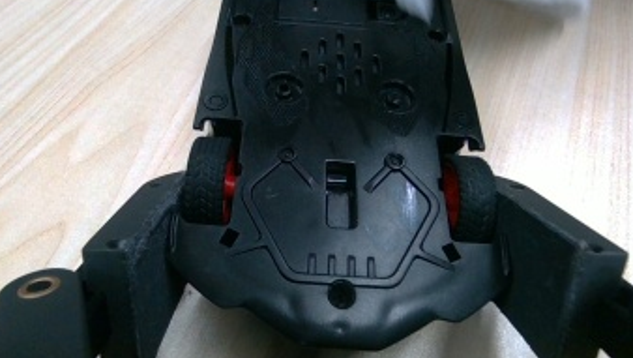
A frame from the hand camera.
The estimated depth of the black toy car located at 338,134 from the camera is 8.4 centimeters.
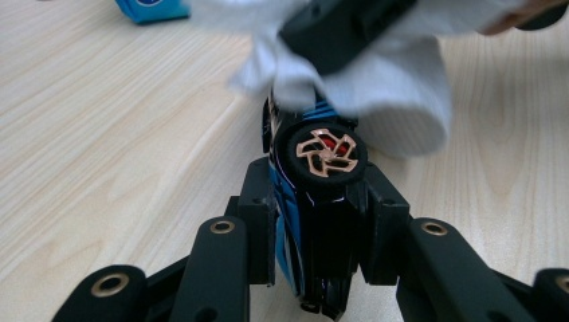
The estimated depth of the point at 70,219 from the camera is 14.4 centimeters.
